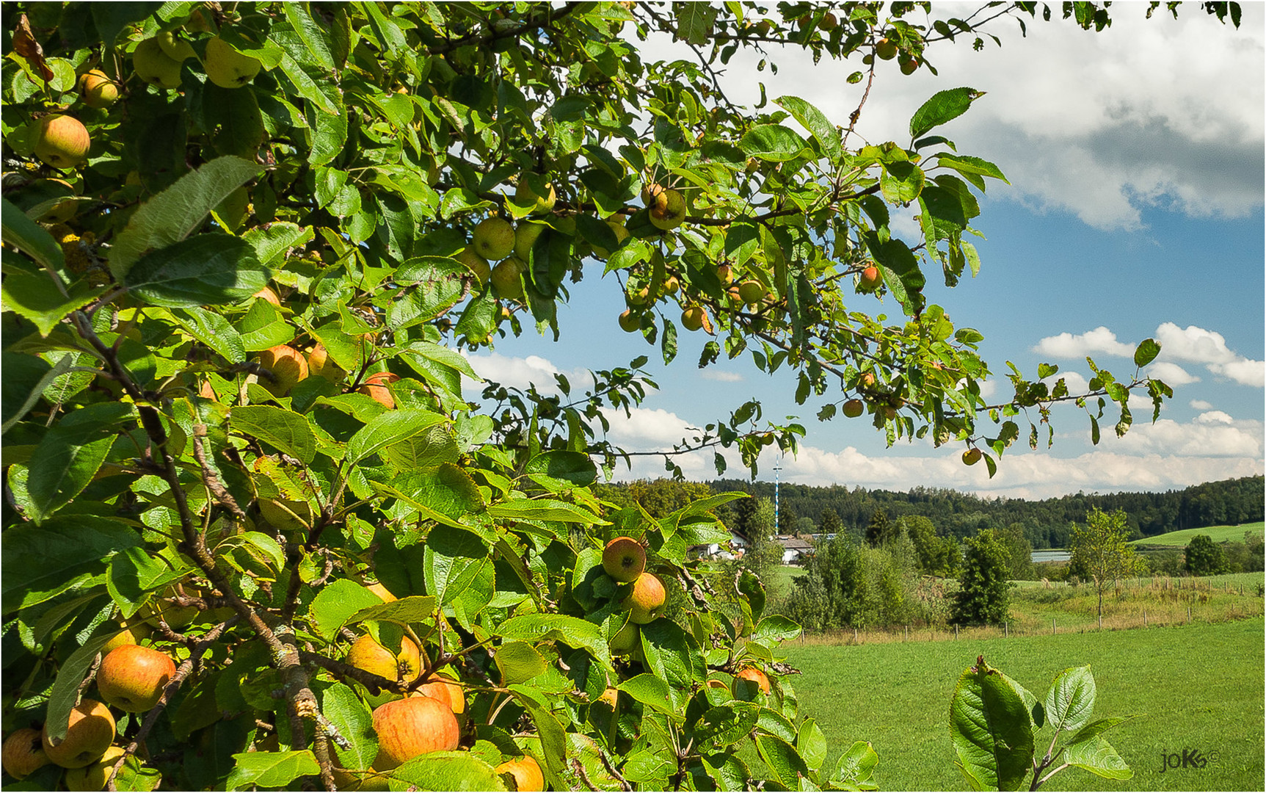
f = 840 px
Query: Compare the depth of the unripe apple at (413, 730) and the green leaf at (177, 211); which is closer to the camera?
Result: The green leaf.
Query: Compare the depth of the spot at pixel (933, 211) and the spot at pixel (340, 610); which is closer to the camera?
Result: The spot at pixel (340, 610).
Query: camera to the spot at pixel (9, 385) distance pls
Roughly is fine.
Result: Around 47 centimeters.
Query: How distant is the green leaf at (177, 211) from the unripe apple at (413, 730)? Roughly is fine.
Result: Around 40 centimeters.
Query: does the spot at pixel (137, 255) sit further than 40 centimeters away from the lens
Result: Yes.
